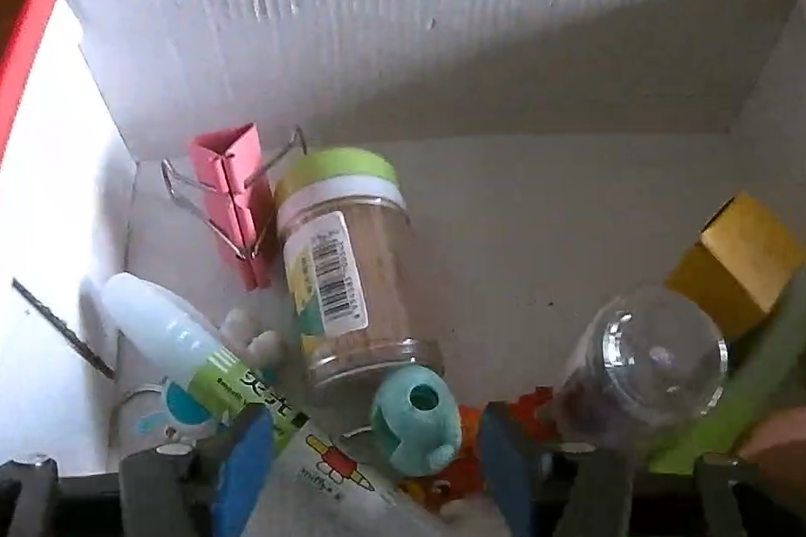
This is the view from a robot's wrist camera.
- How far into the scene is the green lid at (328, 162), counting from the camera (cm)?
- Roughly 21.5 cm from the viewpoint.
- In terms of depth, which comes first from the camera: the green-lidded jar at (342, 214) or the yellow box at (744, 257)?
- The yellow box is the nearer one.
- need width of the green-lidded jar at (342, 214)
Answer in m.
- I'd put it at 0.040 m.
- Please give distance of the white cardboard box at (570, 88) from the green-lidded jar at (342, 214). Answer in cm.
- About 11.0 cm, straight-line.
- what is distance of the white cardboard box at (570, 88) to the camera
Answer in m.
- Around 0.247 m.
